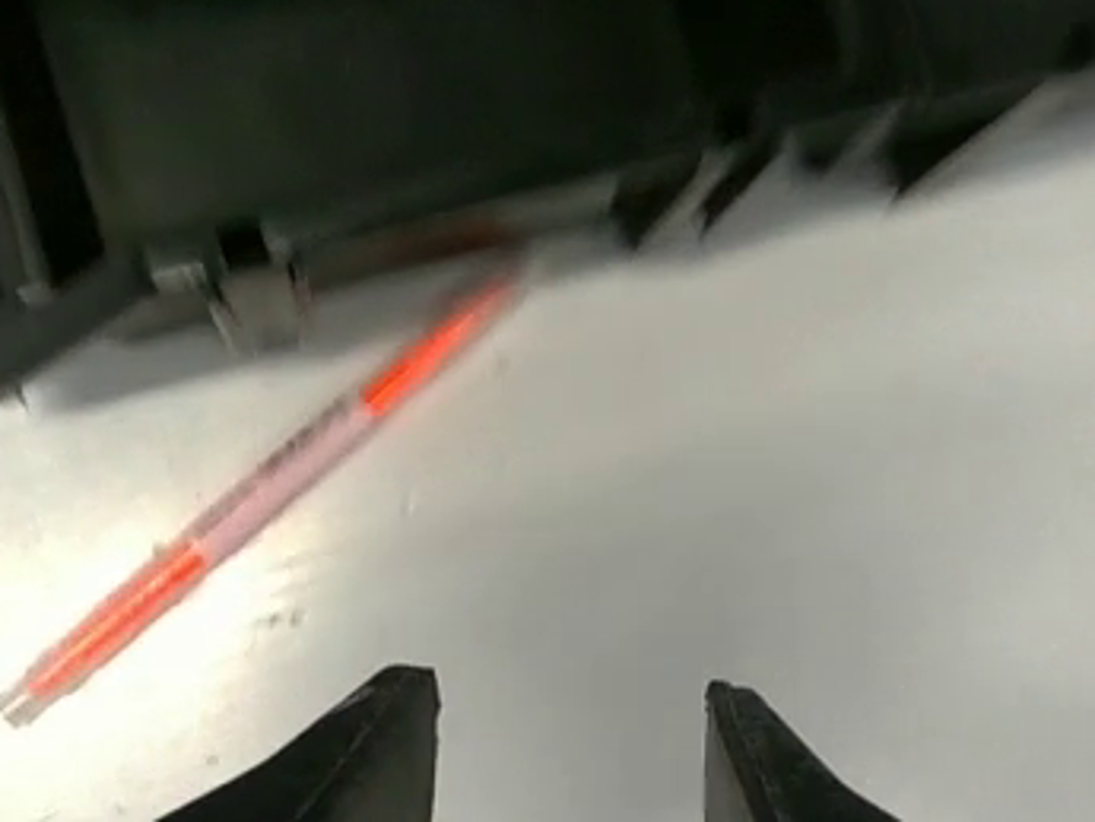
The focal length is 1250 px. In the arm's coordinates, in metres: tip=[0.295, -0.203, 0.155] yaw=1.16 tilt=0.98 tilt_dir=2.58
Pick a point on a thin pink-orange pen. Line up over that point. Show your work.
Thin pink-orange pen: pixel (236, 522)
Going straight down, the gripper lands at: (453, 685)
Offset right in the image ≈ -0.049 m
Offset up in the image ≈ 0.035 m
Image right, in the arm's axes = (cos(yaw), sin(yaw)) = (cos(1.16), sin(1.16)) = (0.399, 0.917)
Image up, in the arm's axes = (-sin(yaw), cos(yaw)) = (-0.917, 0.399)
Move = offset right * image right + offset up * image up = -0.049 * (0.399, 0.917) + 0.035 * (-0.917, 0.399) = (-0.052, -0.031) m
Target = tip + move = (0.295, -0.203) + (-0.052, -0.031) = (0.243, -0.234) m
Distance to move = sqrt((-0.052)^2 + (-0.031)^2) = 0.061 m
Lined up before the move (within 0.02 m)? 0.061 >= 0.02, so no
